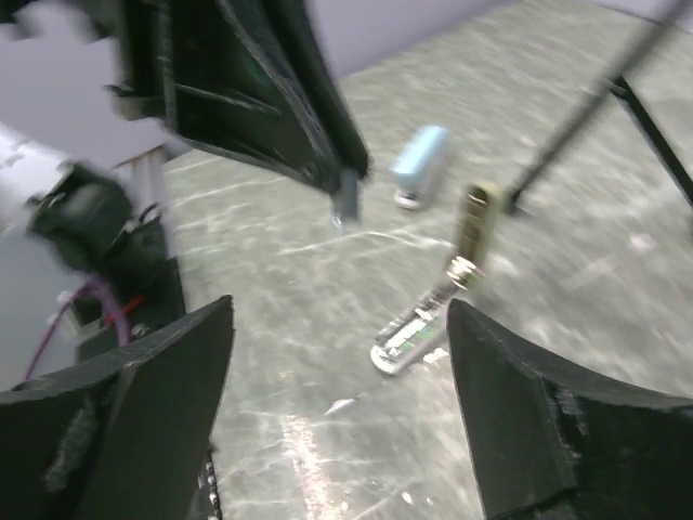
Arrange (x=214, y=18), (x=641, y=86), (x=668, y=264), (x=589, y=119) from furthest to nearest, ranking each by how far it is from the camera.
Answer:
(x=641, y=86) → (x=668, y=264) → (x=589, y=119) → (x=214, y=18)

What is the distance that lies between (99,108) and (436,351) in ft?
1.994

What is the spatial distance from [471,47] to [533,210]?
0.368 meters

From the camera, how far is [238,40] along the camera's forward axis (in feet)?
0.505

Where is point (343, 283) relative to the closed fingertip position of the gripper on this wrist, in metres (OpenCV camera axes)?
(-0.005, 0.008, 0.284)

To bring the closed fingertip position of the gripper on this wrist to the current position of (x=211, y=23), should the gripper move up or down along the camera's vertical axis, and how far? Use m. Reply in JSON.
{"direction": "up", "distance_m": 0.105}

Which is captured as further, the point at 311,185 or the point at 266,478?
the point at 266,478

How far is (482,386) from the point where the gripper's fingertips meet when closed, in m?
0.058

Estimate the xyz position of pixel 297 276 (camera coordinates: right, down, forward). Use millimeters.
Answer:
(-61, 21, 455)

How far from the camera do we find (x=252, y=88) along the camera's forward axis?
162mm

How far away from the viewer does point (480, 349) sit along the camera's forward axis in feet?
0.357

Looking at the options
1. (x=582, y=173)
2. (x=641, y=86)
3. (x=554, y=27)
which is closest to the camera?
(x=582, y=173)

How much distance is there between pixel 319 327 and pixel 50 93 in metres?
0.527

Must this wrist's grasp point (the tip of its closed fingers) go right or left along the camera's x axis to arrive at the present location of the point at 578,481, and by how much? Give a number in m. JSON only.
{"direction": "right", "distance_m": 0.039}

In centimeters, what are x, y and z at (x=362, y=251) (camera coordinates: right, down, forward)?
(0.8, -0.6, 45.4)

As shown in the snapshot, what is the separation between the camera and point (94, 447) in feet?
0.230

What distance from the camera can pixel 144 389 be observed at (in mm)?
86

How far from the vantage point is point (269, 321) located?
0.428m

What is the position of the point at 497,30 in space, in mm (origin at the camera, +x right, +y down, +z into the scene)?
(230, -363, 677)

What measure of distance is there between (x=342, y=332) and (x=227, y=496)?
16.2 cm

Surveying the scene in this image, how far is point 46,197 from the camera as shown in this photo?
0.382 meters

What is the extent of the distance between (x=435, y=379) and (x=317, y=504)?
129mm

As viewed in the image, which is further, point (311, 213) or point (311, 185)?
point (311, 213)

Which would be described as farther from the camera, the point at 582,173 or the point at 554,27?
the point at 554,27

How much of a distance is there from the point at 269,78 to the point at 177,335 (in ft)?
0.326

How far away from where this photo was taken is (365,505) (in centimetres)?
30.2

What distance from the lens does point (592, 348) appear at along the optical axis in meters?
0.330
